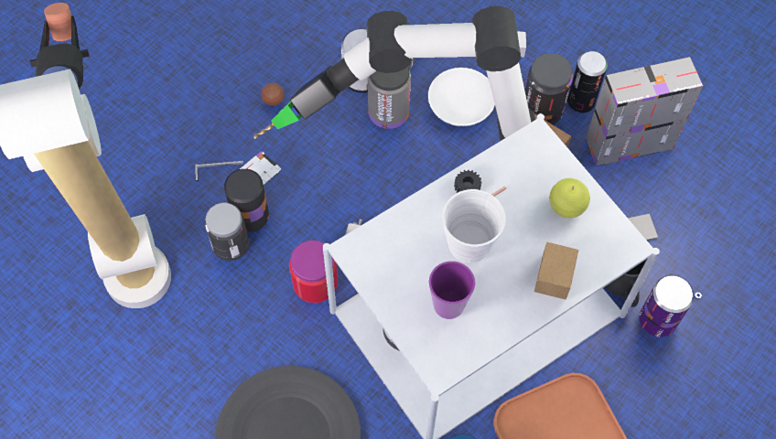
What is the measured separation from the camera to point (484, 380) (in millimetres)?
1898

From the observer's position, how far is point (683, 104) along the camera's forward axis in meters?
1.953

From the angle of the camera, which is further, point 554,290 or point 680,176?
point 680,176

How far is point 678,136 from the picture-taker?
6.762 feet

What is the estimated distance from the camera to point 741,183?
81.58 inches

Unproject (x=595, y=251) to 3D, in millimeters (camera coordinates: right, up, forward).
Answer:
(312, -49, 1718)

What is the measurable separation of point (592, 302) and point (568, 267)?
1.061 feet

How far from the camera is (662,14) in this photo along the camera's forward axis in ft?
7.334

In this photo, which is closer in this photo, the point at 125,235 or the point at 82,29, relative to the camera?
the point at 125,235

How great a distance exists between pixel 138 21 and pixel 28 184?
15.52 inches

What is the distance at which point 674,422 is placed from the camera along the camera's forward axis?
187.7cm

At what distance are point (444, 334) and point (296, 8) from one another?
0.859 meters

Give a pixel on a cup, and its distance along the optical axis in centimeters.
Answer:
(451, 288), 167.8 centimeters

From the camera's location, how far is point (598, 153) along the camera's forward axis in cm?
205.5

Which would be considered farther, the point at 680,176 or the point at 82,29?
the point at 82,29

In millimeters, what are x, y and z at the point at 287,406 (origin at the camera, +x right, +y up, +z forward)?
(-165, -309, 1882)

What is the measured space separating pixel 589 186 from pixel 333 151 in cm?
53.4

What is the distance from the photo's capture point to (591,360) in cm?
192.3
